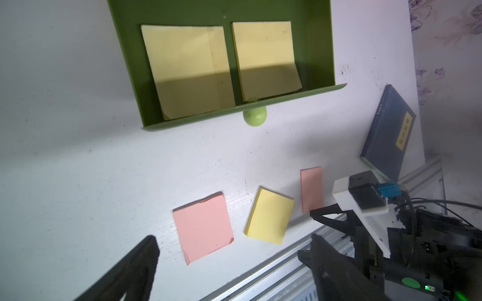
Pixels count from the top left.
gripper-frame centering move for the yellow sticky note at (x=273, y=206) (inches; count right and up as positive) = [+2.4, -5.2]
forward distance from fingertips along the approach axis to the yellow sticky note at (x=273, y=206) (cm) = 16.0
